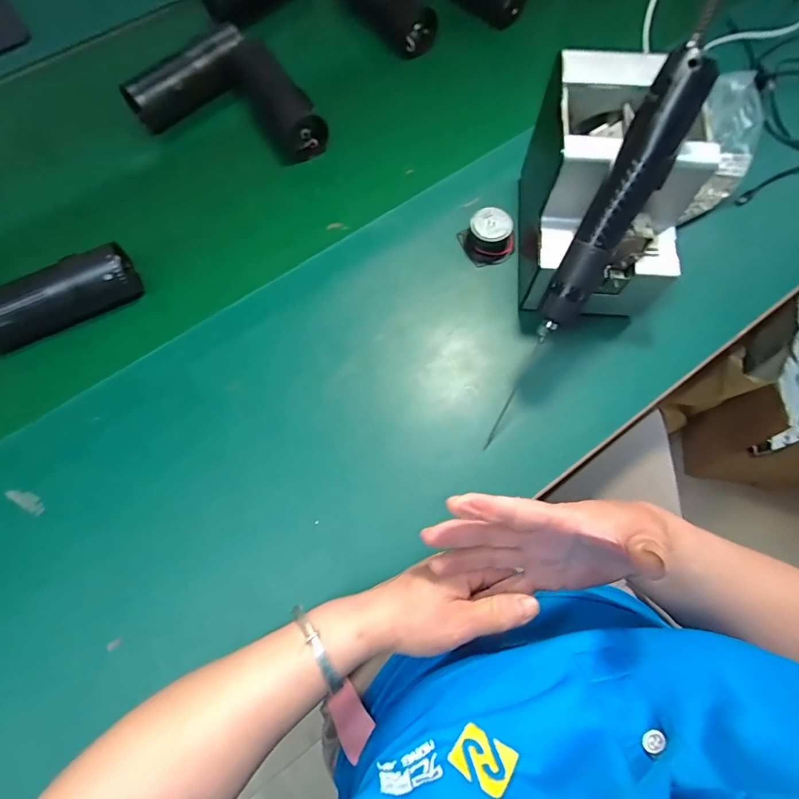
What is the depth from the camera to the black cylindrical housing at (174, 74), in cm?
55.8
